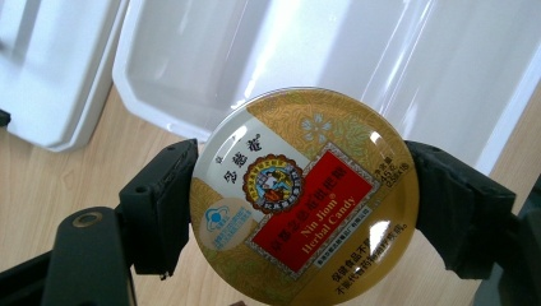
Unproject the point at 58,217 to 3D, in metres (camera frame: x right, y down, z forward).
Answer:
(-0.219, 0.067, 0.284)

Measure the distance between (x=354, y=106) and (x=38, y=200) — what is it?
33.9 centimetres

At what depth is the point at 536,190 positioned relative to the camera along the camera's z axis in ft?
0.801

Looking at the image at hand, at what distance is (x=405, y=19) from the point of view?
23.2 centimetres

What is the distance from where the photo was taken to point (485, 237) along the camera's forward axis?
6.9 cm

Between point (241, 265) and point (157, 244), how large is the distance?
0.089 feet

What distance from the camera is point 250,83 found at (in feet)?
0.817

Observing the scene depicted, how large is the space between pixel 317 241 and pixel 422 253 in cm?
22.1

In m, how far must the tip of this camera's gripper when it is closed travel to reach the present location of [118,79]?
0.095

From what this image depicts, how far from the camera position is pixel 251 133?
80 mm

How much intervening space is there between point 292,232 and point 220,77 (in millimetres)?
198

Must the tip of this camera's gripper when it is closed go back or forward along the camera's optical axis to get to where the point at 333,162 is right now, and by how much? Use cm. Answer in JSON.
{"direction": "back", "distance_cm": 3.1}

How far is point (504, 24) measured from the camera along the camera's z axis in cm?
22.5

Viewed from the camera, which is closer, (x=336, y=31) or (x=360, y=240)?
(x=360, y=240)

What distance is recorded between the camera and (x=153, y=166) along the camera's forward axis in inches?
3.21

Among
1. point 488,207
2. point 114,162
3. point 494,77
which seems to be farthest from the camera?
point 114,162

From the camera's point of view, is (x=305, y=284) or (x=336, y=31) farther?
(x=336, y=31)

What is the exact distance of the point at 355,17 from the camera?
0.235m

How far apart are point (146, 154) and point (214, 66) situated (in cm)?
10.8

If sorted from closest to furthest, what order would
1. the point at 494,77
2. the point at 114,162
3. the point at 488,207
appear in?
the point at 488,207
the point at 494,77
the point at 114,162

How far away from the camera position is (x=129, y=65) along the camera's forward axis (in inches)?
5.23

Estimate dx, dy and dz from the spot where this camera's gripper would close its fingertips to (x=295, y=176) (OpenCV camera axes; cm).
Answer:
(-0.3, 0.0, -3.1)

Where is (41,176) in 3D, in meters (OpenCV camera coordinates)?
(-0.233, 0.025, 0.280)

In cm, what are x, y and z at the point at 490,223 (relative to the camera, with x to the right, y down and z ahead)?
(5.5, 1.8, 6.8)

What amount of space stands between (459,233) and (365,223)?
24mm

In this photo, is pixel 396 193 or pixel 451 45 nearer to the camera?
pixel 396 193

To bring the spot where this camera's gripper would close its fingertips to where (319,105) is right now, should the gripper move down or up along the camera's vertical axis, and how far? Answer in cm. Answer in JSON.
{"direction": "up", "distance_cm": 2.0}
